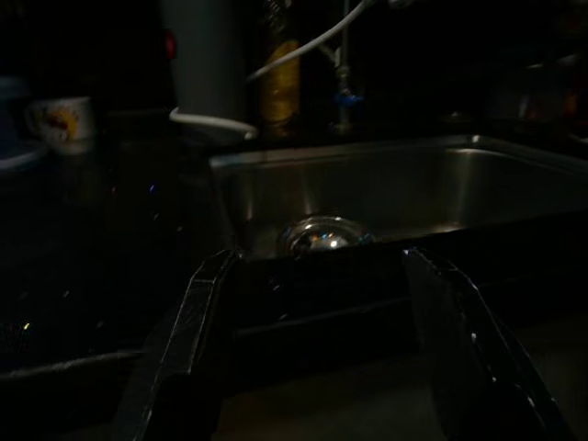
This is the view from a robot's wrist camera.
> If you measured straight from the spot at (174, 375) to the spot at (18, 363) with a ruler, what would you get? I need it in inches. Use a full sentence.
The actual distance between the spot at (174, 375) and the spot at (18, 363) is close to 5.8 inches.
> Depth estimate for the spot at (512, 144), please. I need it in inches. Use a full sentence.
Relative to the camera, the spot at (512, 144) sits at a depth of 25.5 inches.
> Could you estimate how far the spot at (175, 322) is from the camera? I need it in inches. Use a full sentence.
The distance from the camera to the spot at (175, 322) is 3.0 inches.
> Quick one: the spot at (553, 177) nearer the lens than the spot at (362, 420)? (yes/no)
No.
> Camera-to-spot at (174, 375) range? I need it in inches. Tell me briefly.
The camera depth at the spot at (174, 375) is 2.6 inches.
